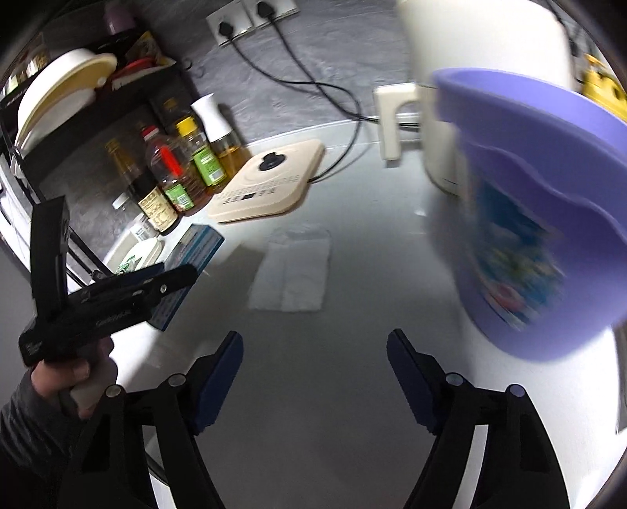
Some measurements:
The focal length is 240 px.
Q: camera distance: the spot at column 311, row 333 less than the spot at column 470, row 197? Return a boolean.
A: False
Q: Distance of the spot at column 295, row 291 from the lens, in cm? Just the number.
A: 24.2
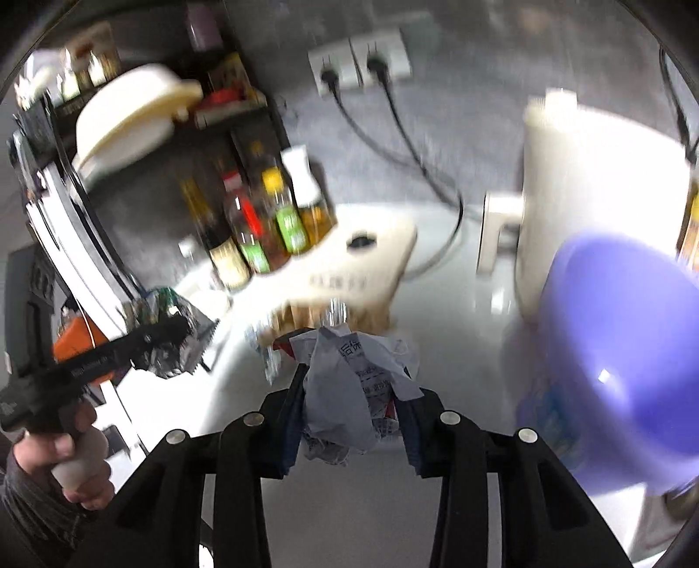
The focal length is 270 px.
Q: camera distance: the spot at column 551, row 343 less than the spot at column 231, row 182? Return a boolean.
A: True
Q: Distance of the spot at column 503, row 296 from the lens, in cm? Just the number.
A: 33.6
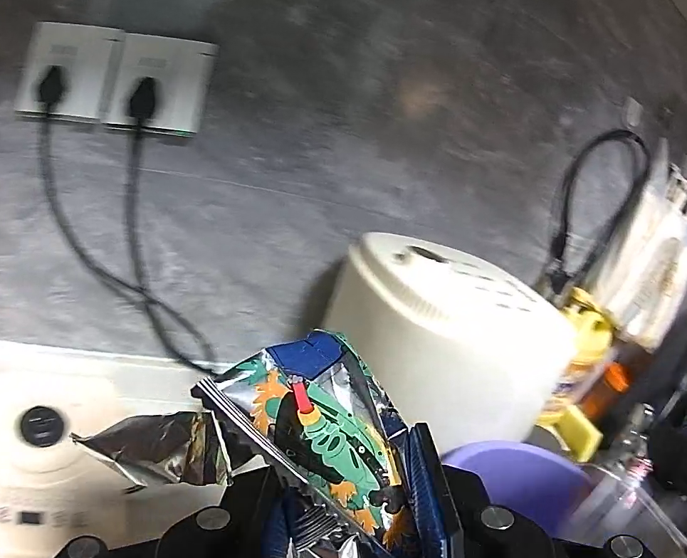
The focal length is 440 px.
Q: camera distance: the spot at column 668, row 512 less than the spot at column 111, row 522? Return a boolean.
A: False
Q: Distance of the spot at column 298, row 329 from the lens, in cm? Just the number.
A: 51.7
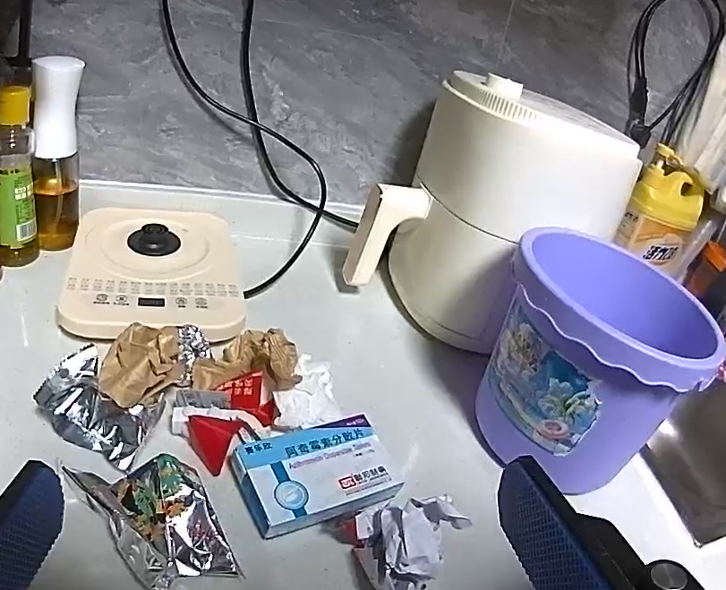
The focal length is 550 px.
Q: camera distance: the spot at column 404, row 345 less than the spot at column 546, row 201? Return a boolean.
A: False
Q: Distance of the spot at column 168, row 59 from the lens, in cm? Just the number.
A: 53.9
